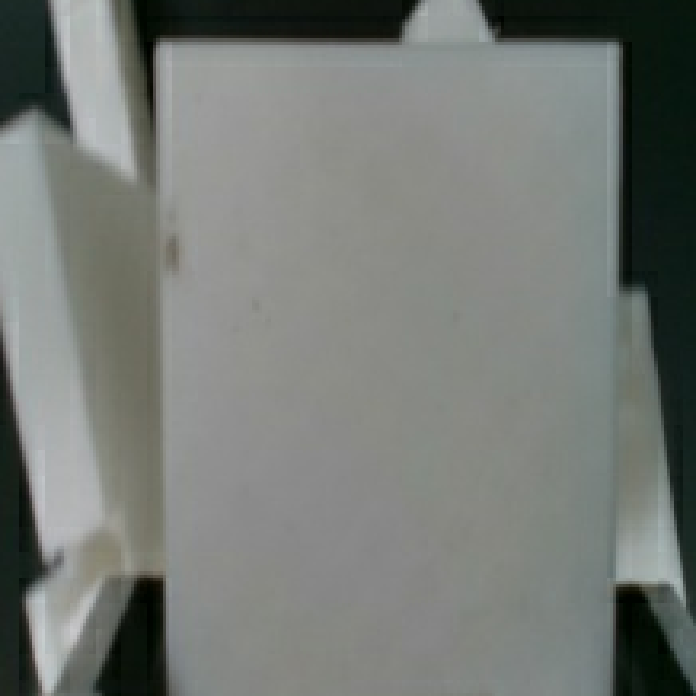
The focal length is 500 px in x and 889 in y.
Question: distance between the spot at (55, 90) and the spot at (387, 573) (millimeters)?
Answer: Best guess: 213 millimeters.

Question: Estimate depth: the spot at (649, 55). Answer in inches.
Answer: I'd say 8.8 inches.

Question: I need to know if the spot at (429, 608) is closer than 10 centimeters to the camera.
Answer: Yes

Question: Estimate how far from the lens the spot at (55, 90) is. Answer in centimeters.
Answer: 21.7 centimeters or so.

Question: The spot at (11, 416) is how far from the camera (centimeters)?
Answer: It's 22.5 centimeters away.

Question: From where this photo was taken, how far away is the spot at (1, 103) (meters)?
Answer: Its depth is about 0.217 meters.

